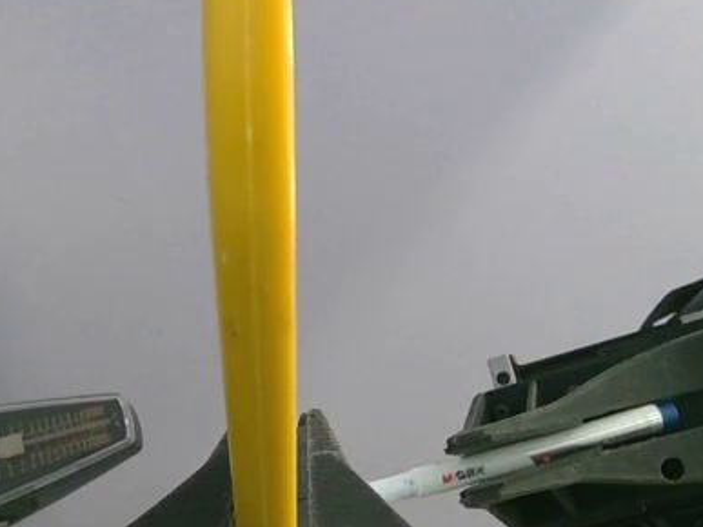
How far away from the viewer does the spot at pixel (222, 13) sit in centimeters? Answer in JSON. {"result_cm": 6.6}
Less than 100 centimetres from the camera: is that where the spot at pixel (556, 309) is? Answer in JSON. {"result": true}
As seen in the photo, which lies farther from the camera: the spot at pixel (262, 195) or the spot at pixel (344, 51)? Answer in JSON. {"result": "spot at pixel (344, 51)"}
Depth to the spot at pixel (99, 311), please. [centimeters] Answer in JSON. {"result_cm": 73.8}
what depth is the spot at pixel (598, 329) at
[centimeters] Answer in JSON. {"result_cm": 77.5}
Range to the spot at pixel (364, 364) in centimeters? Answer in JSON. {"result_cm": 75.2}
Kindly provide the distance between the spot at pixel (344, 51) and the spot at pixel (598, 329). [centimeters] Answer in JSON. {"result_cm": 40.2}
